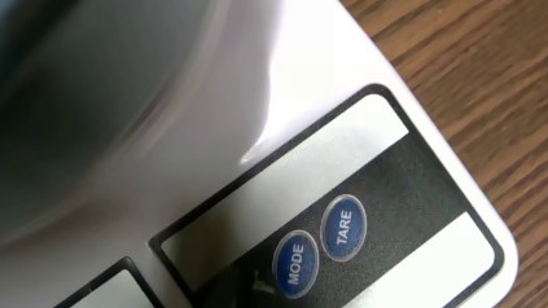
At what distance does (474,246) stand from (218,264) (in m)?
0.06

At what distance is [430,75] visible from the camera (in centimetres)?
12.9

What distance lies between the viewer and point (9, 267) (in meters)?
0.10

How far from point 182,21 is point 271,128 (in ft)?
0.13

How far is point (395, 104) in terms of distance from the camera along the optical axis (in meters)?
0.11

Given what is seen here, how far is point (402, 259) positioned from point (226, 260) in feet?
0.14

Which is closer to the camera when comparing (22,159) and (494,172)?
(22,159)

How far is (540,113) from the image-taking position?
12.8cm

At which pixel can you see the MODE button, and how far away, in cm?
[294, 263], 10.1 cm

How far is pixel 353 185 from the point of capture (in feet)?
0.34

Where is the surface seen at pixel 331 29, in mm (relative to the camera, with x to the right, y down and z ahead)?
(14, -32, 107)

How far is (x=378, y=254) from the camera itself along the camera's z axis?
0.339 feet

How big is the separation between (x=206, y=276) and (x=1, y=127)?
64 millimetres

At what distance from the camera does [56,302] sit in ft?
0.31

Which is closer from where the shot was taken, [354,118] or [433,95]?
[354,118]

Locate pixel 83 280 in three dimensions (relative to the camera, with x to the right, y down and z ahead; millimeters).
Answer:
(-44, 29, 95)

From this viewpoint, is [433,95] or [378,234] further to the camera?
[433,95]

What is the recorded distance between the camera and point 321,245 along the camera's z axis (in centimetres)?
10.2
